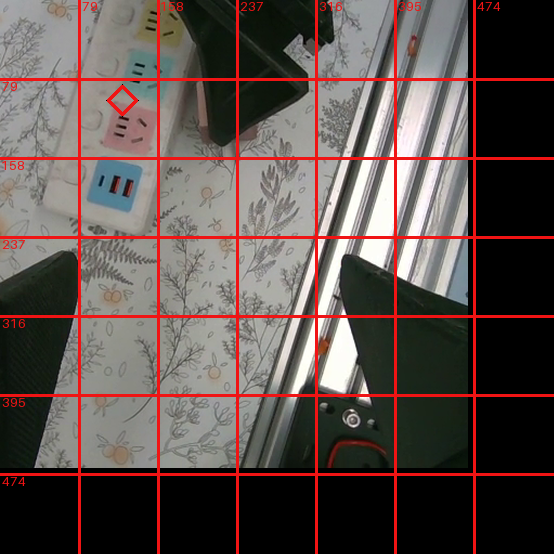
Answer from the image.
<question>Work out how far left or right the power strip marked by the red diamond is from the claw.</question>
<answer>2.5in to the left.</answer>
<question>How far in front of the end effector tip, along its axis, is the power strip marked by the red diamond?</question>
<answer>7.0in.</answer>
